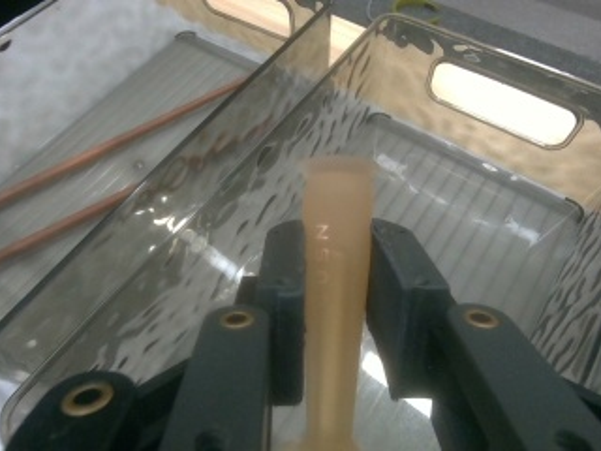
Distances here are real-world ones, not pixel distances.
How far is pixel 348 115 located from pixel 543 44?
1135 millimetres

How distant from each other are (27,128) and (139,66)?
0.099 m

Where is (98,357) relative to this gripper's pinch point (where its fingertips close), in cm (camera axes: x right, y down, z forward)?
(-8.9, 4.6, 5.0)

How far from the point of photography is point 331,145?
10.23 inches

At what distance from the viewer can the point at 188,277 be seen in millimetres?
192

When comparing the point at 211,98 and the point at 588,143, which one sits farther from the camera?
the point at 211,98

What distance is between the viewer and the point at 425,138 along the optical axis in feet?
0.908

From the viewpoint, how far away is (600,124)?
20.5cm

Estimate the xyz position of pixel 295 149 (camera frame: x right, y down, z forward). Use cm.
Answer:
(-0.2, -4.1, 21.9)

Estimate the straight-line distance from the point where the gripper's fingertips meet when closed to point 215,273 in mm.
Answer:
114

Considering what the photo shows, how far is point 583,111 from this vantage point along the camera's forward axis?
20.5 centimetres

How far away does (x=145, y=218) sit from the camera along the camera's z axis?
0.608 feet

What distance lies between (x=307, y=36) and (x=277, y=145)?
0.262ft

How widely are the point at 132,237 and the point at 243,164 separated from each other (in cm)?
6.0

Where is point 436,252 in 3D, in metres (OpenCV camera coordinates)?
(0.079, 0.016, 0.236)

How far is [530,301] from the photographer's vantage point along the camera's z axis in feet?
0.724

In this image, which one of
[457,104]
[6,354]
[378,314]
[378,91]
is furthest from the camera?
[378,91]

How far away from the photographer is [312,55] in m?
0.248

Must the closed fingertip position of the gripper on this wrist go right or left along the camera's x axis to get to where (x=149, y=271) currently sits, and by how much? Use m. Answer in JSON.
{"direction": "left", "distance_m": 0.069}

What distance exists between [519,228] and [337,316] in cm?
20.0

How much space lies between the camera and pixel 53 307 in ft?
0.534

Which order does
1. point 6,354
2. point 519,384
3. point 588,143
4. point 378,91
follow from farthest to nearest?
point 378,91
point 588,143
point 6,354
point 519,384

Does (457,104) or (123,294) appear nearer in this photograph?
(123,294)

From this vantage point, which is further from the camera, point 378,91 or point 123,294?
point 378,91

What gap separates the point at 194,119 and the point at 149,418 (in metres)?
0.264

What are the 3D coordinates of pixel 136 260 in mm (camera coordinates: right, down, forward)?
(-77, 16, 192)

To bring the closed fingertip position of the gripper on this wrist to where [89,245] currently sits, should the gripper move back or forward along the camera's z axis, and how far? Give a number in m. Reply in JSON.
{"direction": "forward", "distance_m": 0.053}
